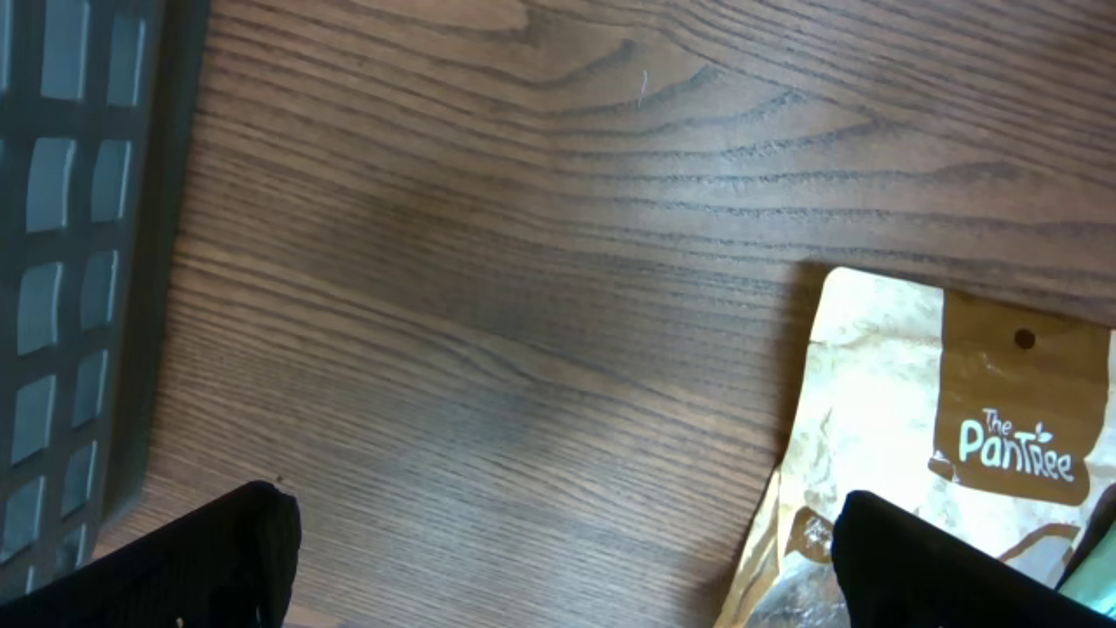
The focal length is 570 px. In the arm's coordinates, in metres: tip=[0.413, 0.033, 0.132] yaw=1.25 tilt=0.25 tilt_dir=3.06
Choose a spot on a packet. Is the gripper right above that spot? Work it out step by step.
Packet: at (954, 419)
Spot straight below the gripper: (579, 326)
Offset right in the picture ≈ 0.129 m
Offset up in the picture ≈ -0.020 m
Picture right, in the arm's axes = (cos(yaw), sin(yaw)) = (cos(1.25), sin(1.25)) = (0.315, 0.949)
Picture up, in the arm's axes = (-sin(yaw), cos(yaw)) = (-0.949, 0.315)
Move = offset right × picture right + offset up × picture up = 0.129 × (0.315, 0.949) + (-0.020) × (-0.949, 0.315) = (0.060, 0.116) m
Target = tip + move = (0.413, 0.033) + (0.060, 0.116) = (0.473, 0.149) m
Distance to move = √(0.060² + 0.116²) = 0.131 m
Lined up (within 0.02 m)? 0.131 ≥ 0.02, so no
